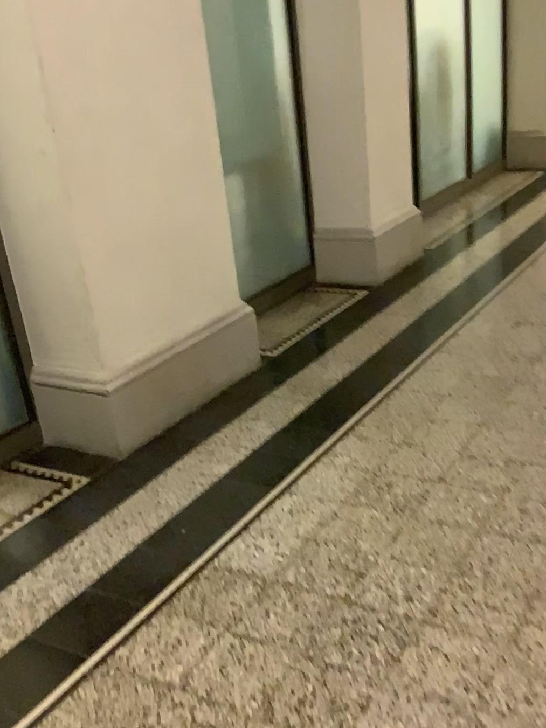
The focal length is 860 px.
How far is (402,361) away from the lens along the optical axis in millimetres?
3323

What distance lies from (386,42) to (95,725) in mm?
3725

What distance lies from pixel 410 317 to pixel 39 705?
2.46 meters

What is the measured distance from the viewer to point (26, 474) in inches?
111

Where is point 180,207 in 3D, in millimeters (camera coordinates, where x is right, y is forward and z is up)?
(-330, 3121, 559)

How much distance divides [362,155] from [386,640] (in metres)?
3.06

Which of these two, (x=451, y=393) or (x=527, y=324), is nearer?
(x=451, y=393)

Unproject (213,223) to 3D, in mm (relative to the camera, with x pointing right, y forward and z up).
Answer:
(-227, 3302, 531)

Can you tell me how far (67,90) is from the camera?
262 cm

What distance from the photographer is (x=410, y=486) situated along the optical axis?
8.06ft

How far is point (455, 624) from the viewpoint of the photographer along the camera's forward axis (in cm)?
189

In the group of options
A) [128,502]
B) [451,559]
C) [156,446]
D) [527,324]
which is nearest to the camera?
[451,559]

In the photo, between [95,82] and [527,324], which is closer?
[95,82]

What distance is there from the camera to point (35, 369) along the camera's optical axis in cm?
299

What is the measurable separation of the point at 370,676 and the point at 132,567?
0.74m

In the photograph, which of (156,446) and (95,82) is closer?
(95,82)

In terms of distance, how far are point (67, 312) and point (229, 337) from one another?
748mm

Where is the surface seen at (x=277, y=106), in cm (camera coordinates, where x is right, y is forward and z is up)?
(2, 431, 127)

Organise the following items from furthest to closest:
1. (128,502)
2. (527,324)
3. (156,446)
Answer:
(527,324) → (156,446) → (128,502)

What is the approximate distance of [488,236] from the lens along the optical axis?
4918 mm

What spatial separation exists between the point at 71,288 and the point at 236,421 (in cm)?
71

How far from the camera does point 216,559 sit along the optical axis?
2.22 metres

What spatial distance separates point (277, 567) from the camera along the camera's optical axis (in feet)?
7.08
